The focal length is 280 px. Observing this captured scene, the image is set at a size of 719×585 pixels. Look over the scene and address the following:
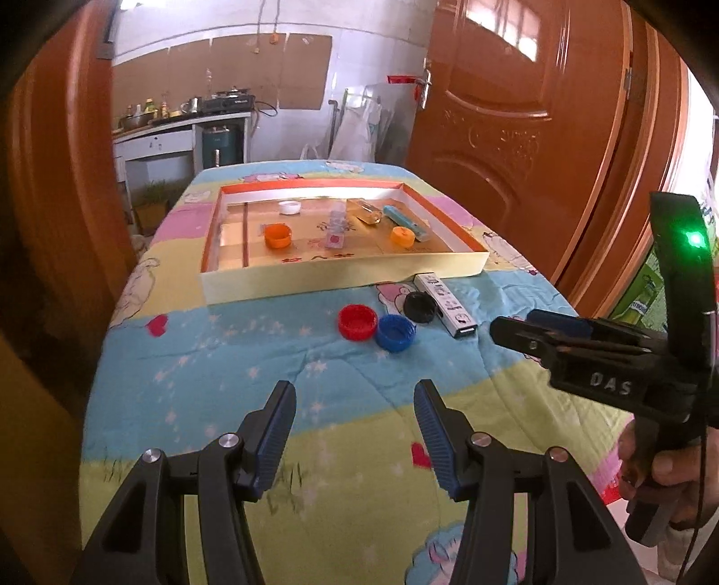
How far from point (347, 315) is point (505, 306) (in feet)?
0.58

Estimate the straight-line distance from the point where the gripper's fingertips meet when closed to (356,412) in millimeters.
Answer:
44

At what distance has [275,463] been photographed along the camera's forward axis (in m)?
0.08

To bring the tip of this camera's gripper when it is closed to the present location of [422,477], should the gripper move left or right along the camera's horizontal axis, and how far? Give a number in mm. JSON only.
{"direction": "right", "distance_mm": 39}

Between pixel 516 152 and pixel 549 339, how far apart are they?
70.7 centimetres

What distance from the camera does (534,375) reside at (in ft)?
0.66

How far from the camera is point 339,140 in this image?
1.42 m

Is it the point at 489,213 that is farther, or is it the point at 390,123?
the point at 390,123

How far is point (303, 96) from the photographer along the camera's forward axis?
1.53 meters

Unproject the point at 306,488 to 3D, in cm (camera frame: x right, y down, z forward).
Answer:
(-2.7, 9.3, 12.5)

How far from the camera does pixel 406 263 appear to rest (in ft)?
0.83

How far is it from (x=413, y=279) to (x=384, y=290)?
0.127 feet

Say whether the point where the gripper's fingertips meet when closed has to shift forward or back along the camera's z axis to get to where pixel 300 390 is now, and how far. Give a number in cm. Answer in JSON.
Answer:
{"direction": "forward", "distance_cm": 4.0}

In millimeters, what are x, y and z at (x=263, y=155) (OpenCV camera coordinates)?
(-689, -1176, 1710)

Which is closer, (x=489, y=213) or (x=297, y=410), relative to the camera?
(x=297, y=410)

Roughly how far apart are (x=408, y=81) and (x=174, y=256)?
1706 mm

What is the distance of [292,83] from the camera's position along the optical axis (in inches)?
56.61

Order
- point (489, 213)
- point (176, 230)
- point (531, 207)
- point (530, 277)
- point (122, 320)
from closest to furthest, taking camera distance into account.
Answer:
point (122, 320)
point (176, 230)
point (530, 277)
point (531, 207)
point (489, 213)

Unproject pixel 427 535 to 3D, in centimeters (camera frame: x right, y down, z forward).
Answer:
(3.9, 12.1, 11.1)

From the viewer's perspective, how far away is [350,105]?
1.67m

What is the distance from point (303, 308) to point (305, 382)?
0.07 meters

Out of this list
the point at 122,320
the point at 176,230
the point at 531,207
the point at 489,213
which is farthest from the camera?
the point at 489,213

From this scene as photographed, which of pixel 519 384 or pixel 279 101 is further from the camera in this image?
pixel 279 101

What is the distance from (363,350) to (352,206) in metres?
0.26

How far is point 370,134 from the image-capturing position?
1.28 m

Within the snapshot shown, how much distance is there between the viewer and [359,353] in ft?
0.65

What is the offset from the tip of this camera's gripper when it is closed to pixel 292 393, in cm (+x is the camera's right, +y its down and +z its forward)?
(-2.7, -0.1, -1.8)
